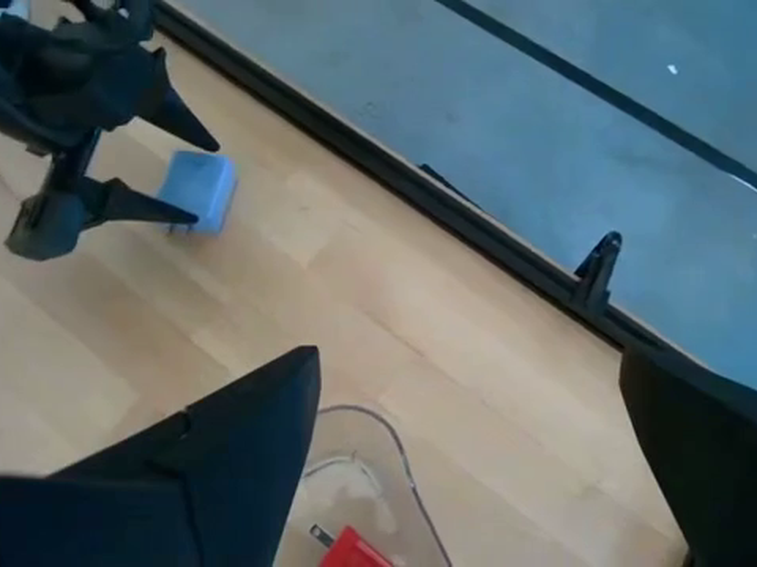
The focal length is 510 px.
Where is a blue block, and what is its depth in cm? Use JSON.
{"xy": [197, 189], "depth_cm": 38.8}
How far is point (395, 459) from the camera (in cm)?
35.0
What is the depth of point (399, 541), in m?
0.330
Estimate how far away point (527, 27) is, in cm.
173.2
